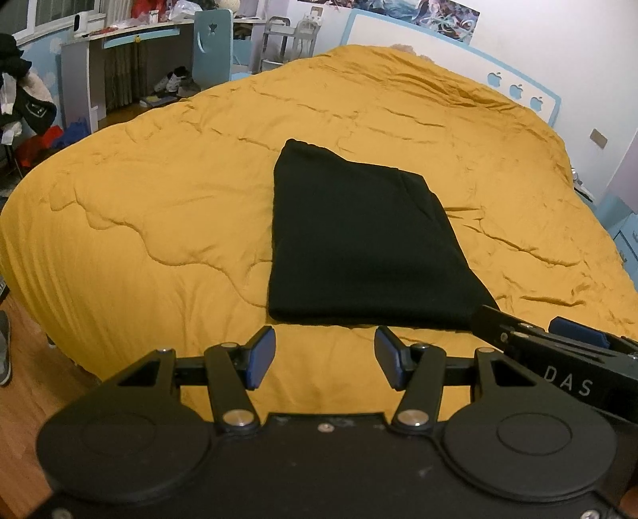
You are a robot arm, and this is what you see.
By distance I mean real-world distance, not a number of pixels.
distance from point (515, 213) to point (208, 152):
0.666 m
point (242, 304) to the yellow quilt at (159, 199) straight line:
0.189 m
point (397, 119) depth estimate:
0.854 m
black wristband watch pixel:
black wristband watch not visible
